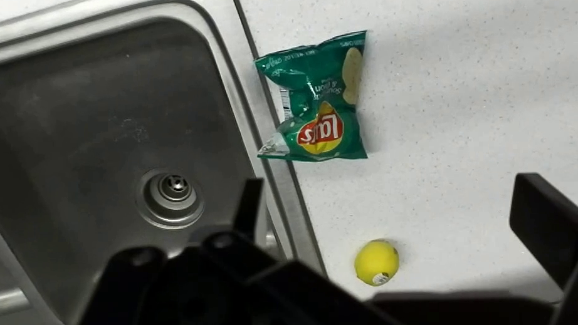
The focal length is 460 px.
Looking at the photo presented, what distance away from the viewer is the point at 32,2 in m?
0.494

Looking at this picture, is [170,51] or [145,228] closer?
[170,51]

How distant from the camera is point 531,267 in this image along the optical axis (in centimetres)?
65.4

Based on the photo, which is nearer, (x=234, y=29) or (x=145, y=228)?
(x=234, y=29)

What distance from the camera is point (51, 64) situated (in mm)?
651

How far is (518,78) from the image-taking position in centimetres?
53.0

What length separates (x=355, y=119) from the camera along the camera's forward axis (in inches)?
20.58

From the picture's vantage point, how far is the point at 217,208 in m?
0.768

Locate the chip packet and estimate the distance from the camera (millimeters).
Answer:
[329, 83], 481 millimeters

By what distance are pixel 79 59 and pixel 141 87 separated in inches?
3.56

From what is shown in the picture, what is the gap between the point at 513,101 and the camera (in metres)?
0.543

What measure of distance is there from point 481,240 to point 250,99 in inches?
14.74

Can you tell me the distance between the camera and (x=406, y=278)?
26.16 inches

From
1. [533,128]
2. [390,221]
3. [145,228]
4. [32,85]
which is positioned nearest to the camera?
[533,128]

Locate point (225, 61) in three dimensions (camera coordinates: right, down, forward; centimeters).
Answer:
(-7.3, -11.7, 52.2)

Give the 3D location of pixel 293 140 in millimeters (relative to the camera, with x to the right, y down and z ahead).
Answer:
(5, -24, 498)

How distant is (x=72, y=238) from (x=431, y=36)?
2.124 feet

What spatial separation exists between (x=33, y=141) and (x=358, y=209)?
499 mm
